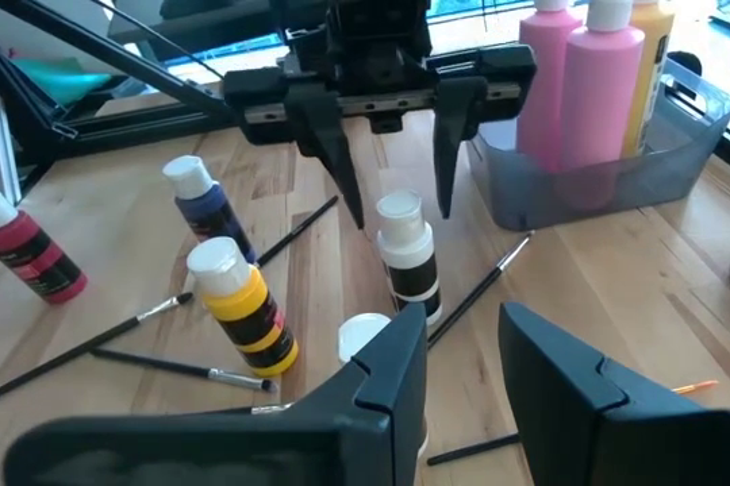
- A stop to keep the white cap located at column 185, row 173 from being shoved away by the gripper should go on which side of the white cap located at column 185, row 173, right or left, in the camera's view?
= left
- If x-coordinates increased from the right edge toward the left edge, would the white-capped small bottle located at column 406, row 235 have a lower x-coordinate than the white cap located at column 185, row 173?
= yes
